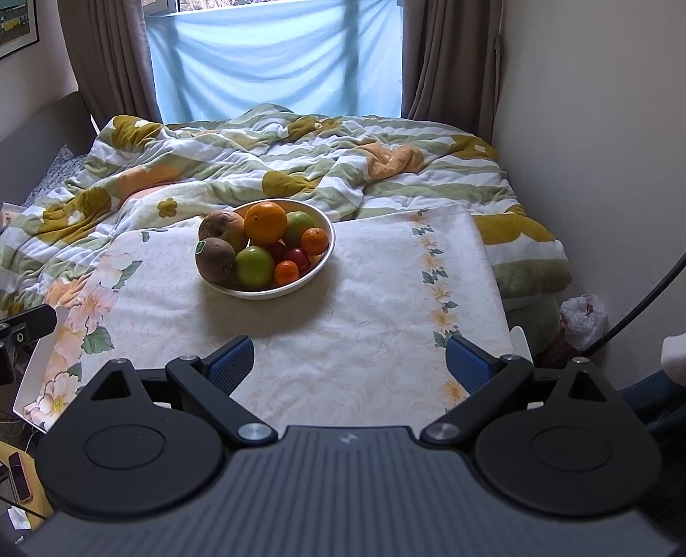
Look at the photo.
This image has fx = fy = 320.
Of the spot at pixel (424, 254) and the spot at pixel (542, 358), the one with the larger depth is the spot at pixel (542, 358).
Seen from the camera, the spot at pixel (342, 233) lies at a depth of 49.2 centimeters.
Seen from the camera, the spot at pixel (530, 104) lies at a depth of 92.3 centimeters.
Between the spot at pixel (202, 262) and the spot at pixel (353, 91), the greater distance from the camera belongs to the spot at pixel (353, 91).
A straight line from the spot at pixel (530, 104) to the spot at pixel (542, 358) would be 87.6 centimeters long.
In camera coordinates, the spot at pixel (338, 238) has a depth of 48.0 centimeters.
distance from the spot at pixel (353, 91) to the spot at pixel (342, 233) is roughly 124.9 centimeters
